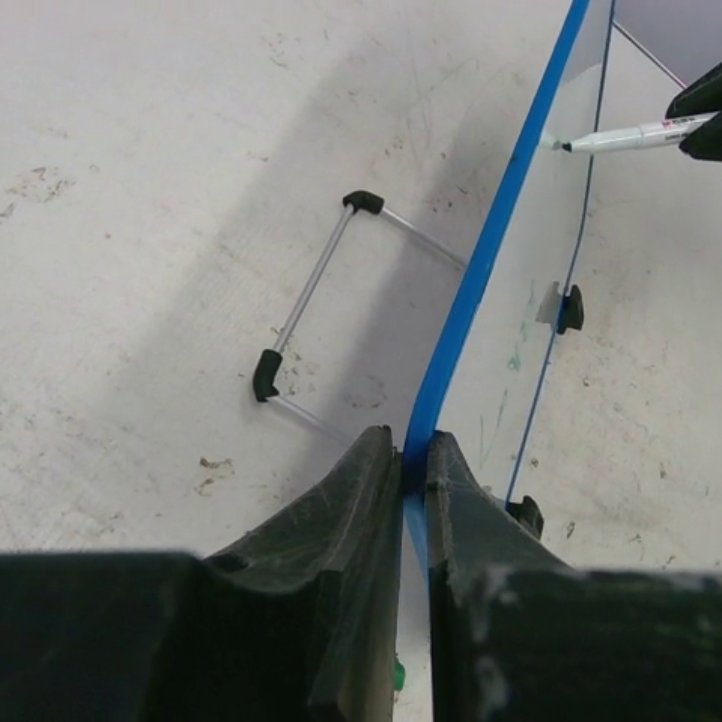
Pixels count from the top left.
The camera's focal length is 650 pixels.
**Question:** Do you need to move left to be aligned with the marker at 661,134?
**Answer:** No

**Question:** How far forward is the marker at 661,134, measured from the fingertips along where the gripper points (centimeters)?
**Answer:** 15.5cm

